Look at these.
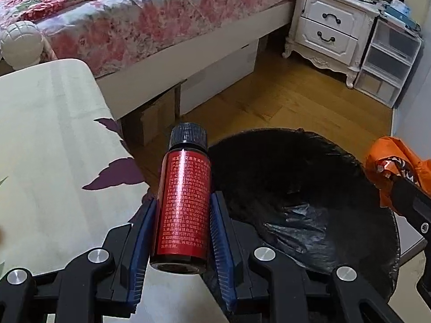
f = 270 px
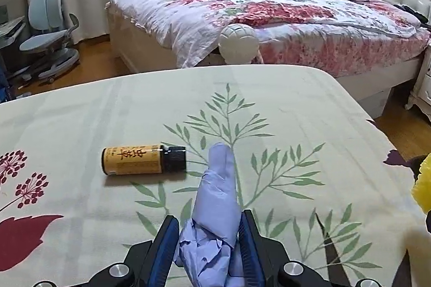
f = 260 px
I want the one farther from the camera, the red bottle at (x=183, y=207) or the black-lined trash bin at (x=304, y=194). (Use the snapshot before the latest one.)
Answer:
The black-lined trash bin.
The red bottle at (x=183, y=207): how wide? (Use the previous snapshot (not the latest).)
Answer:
~2.1 centimetres.
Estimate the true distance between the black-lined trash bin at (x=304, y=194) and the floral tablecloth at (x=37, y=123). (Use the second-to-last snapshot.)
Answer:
~36.3 centimetres.
